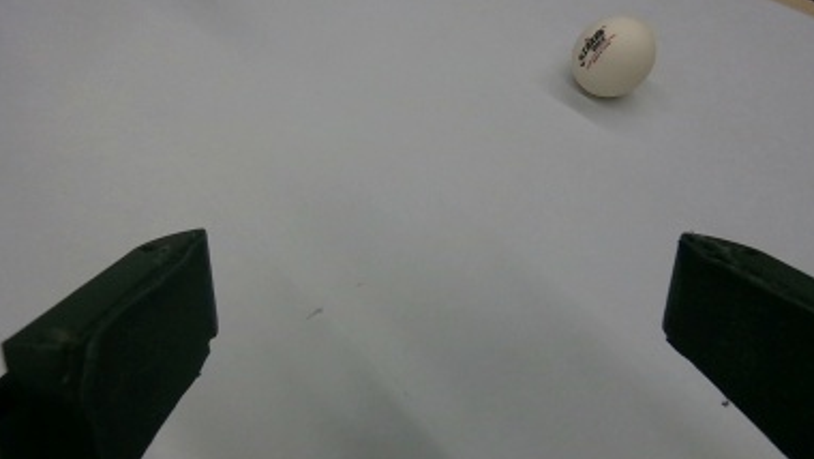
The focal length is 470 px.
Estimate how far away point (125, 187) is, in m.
0.19
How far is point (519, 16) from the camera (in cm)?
28.7
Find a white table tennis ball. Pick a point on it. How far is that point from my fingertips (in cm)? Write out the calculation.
Where the fingertips would meet: at (436, 245), depth ≈ 11.2 cm
White table tennis ball: at (613, 56), depth ≈ 22.4 cm
Ahead = object depth − fingertip depth = 22.4 − 11.2 = 11.2 cm
Right of the fingertips ≈ 9.5 cm
Down from the fingertips ≈ -8.4 cm
Distance = √(ahead² + right² + down²) = √(11.2² + 9.5² + (-8.4)²) = 16.9 cm
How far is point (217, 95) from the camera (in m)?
0.22
